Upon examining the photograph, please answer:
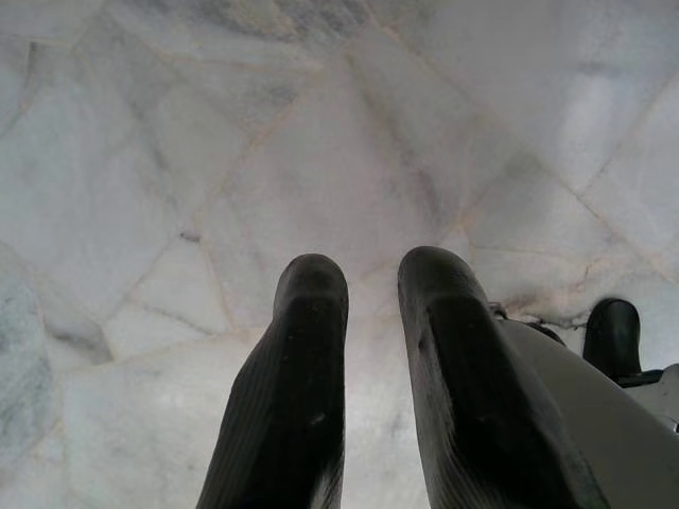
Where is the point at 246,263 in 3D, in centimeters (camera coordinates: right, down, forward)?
(-14.8, 1.6, 66.9)

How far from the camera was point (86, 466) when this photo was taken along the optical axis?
0.700 m

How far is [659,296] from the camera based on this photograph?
0.627 metres

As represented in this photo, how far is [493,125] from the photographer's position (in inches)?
25.05

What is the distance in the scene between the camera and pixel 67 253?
2.260ft

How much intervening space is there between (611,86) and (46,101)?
2.838 ft

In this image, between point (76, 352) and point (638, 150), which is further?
point (76, 352)

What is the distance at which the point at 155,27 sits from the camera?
0.667 m

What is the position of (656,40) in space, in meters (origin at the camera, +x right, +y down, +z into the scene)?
(0.453, -0.307, 0.624)

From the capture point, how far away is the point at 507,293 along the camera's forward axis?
2.100 feet

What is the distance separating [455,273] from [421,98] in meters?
0.610

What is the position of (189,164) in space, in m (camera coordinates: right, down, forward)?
(-0.238, -0.136, 0.669)

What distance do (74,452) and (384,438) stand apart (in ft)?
1.652

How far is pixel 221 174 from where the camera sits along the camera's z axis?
0.666 m

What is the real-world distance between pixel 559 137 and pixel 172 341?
0.667 m

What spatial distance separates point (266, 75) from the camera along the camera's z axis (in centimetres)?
65.6

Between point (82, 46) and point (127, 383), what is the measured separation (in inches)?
21.20

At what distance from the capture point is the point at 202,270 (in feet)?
2.213

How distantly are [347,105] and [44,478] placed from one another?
77.4cm
